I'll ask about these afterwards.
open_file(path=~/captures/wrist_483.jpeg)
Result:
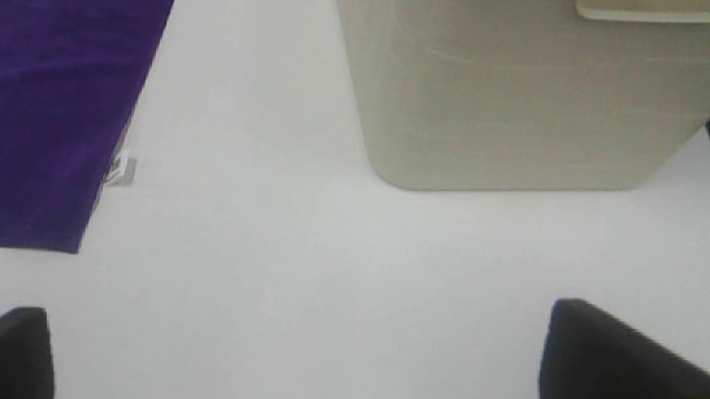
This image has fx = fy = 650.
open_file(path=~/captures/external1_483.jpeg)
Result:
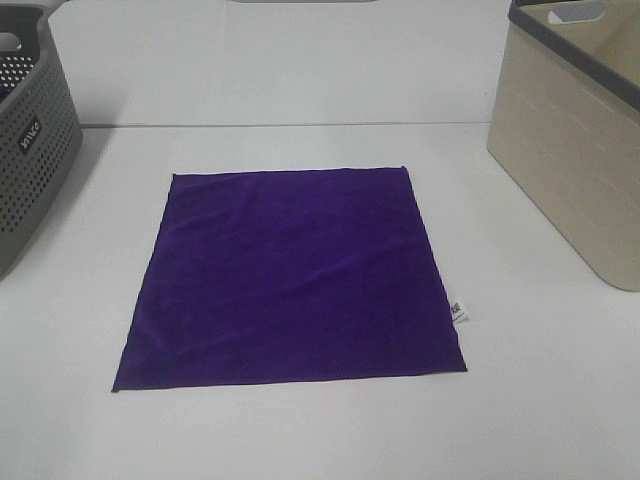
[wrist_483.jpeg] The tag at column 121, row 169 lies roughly 34.2 cm from the fingertips.
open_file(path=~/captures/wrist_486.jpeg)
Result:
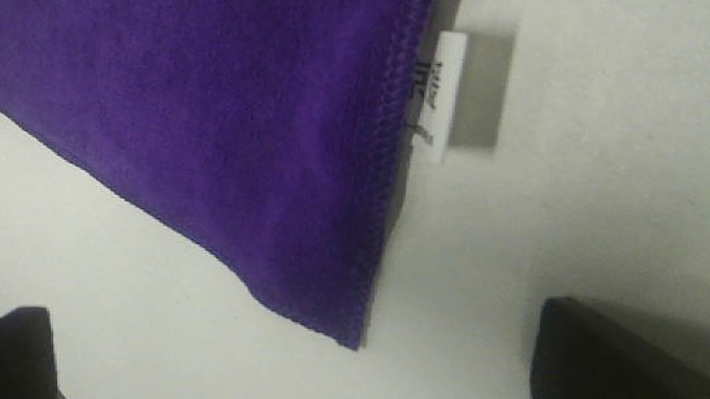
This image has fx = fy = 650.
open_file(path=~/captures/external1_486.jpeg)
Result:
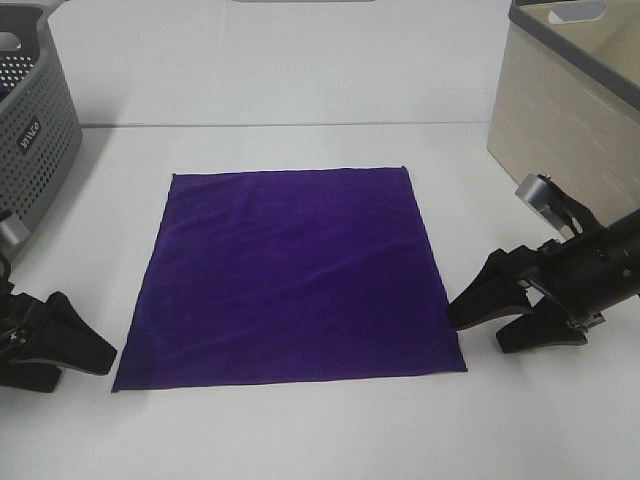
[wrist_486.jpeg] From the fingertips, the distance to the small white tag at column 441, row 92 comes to 5.9 cm.
